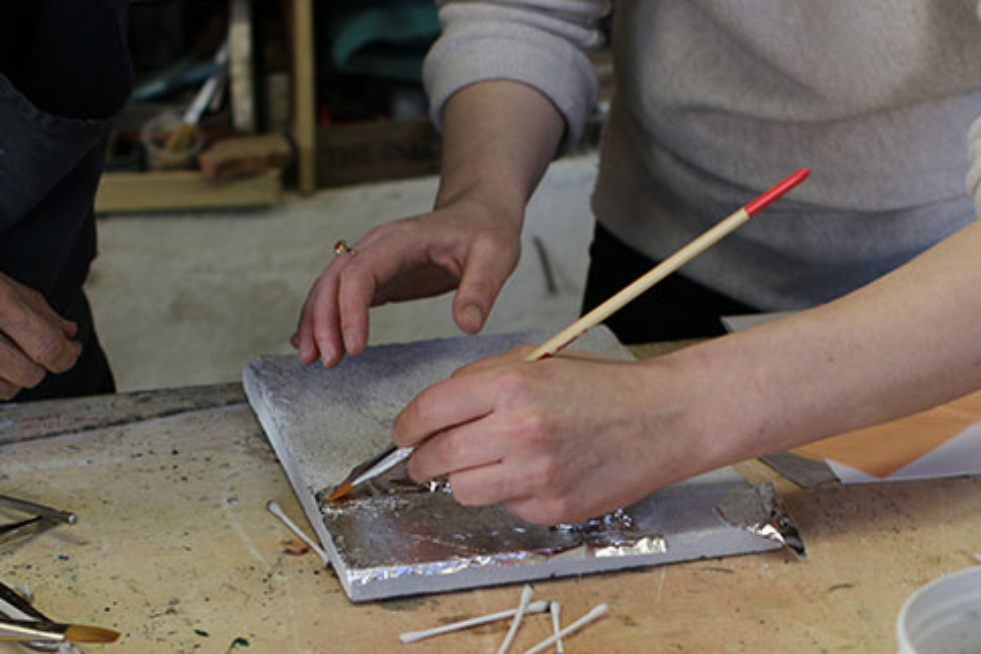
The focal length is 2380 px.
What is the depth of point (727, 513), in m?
1.17
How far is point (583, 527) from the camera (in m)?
1.16
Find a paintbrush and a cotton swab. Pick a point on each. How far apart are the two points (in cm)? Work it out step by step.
Paintbrush: pixel (591, 320), depth ≈ 116.7 cm
Cotton swab: pixel (470, 622), depth ≈ 109.8 cm
Difference across the image ≈ 15.6 cm
Depth difference = 116.7 - 109.8 = 6.9 cm
Straight-line distance = √(difference across the image² + depth difference²) = √(15.6² + 6.9²) = 17.1 cm
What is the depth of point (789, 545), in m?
1.16
